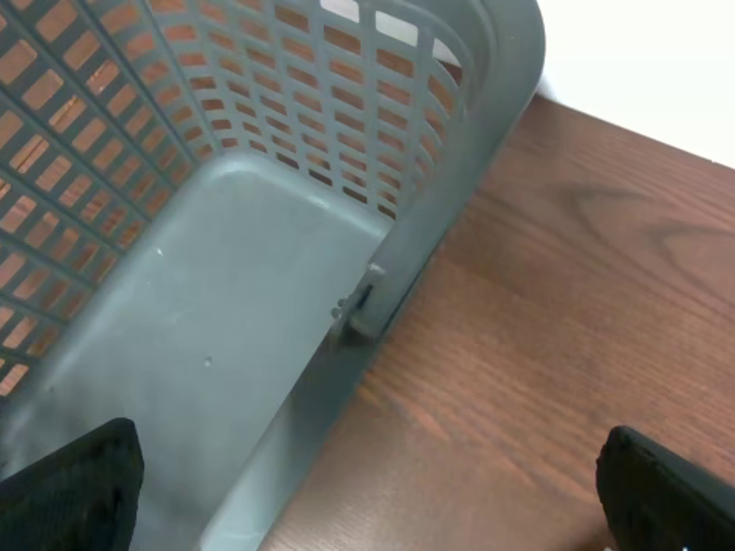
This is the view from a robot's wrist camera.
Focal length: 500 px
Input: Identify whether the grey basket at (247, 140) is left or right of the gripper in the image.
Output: Going by the photo, left.
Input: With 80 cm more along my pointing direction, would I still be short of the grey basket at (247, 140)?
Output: no
